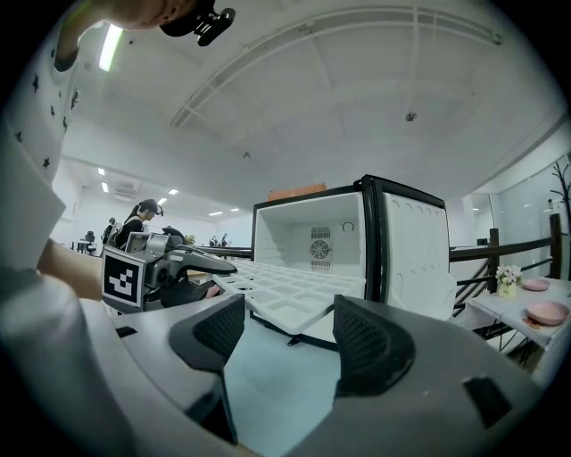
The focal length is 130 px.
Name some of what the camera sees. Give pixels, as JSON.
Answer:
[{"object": "shelf", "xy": [286, 286]}]

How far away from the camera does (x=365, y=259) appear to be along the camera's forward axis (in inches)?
11.47

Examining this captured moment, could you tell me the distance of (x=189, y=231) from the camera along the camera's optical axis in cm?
429.4

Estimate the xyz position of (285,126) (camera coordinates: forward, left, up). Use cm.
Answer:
(242.9, 3.8, 215.5)

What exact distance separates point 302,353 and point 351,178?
176.71 inches

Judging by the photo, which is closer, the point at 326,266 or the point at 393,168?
the point at 326,266

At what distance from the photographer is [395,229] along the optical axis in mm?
254

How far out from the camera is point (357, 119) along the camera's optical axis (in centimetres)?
210.0

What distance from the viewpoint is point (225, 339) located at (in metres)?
0.064

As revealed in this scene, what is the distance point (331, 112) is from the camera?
2055 millimetres

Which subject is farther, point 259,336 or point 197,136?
point 197,136

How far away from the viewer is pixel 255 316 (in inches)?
17.64

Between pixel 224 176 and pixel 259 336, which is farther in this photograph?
pixel 224 176

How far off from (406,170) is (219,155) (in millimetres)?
5082

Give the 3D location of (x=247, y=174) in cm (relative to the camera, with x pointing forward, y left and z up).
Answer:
(346.3, 107.3, 149.4)

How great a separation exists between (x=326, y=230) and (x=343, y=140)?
3.185 meters

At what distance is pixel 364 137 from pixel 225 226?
531.9 centimetres

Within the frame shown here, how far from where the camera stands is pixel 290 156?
3.280 m
